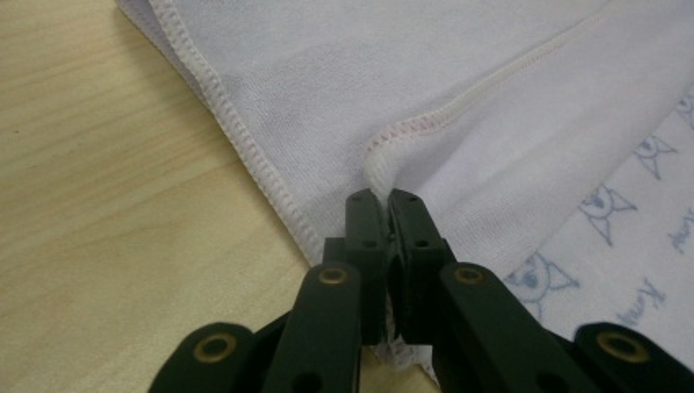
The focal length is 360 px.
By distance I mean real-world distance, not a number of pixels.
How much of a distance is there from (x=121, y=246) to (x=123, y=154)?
0.03 m

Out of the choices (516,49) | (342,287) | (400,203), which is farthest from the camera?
(516,49)

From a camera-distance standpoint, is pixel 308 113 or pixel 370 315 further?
pixel 308 113

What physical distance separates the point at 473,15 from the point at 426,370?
172mm

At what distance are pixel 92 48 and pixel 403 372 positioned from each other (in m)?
0.15

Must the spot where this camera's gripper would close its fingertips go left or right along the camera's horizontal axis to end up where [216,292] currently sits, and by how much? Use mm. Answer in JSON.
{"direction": "left", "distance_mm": 47}

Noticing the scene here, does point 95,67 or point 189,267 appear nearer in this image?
point 189,267

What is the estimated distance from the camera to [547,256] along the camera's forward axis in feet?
0.40

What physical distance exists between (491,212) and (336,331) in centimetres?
8.4

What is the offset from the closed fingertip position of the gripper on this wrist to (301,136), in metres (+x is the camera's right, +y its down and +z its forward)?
(-0.024, -0.027, 0.000)

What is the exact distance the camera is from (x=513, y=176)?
0.14m

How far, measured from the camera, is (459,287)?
0.07 metres

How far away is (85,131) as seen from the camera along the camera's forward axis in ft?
0.37

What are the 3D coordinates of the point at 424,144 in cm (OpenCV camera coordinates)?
(2.6, -1.8, 12.1)

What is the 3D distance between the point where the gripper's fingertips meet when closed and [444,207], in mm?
23

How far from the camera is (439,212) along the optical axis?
0.376ft

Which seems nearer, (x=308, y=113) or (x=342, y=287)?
(x=342, y=287)

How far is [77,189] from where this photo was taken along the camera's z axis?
10.5 centimetres

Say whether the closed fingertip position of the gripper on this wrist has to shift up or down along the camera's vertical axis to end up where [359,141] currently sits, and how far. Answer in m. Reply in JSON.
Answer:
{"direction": "up", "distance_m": 0.026}

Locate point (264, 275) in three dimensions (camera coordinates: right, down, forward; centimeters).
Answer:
(-2.5, 2.4, 10.6)

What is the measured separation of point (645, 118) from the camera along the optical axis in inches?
7.30

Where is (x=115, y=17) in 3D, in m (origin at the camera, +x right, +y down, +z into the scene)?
(-0.091, -0.070, 0.138)

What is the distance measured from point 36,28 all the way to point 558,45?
0.772 feet

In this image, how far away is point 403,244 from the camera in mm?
80

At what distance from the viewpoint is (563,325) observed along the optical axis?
108 mm

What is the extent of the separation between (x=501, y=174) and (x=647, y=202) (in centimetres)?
8.4

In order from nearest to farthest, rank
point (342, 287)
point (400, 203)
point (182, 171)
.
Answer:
point (342, 287)
point (400, 203)
point (182, 171)
